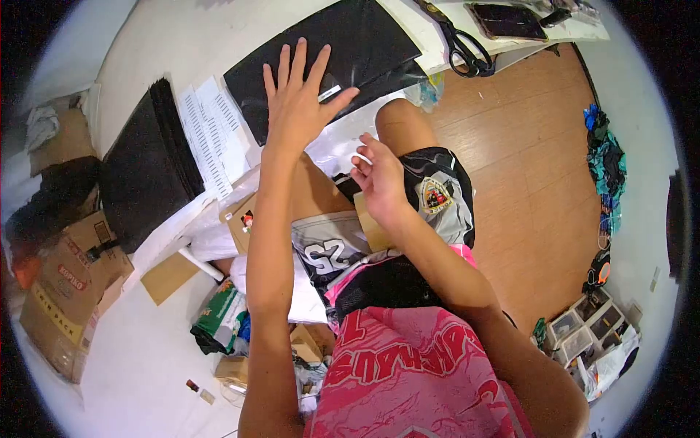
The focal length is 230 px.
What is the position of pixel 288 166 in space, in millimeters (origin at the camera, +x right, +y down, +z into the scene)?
(-68, -77, 276)

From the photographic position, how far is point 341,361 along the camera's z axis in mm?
237

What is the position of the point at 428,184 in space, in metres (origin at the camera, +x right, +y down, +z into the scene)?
(0.152, -0.074, 0.367)

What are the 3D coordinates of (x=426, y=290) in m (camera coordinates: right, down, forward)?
(0.134, 0.100, 0.327)

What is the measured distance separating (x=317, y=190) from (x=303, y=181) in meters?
0.033

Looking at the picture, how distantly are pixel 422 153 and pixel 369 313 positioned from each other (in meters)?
0.281

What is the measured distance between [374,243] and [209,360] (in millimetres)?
1471

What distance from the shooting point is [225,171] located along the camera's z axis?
14.04 inches

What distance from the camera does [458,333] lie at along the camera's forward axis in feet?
0.655

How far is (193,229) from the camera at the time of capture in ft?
4.095

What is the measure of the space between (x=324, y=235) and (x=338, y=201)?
3.05 inches

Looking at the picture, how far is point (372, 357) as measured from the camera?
0.238 meters

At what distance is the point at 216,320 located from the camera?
114.2cm

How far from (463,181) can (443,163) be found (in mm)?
71

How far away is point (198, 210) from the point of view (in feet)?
1.306

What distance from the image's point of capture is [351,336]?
0.905 ft

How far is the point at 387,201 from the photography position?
0.289 m
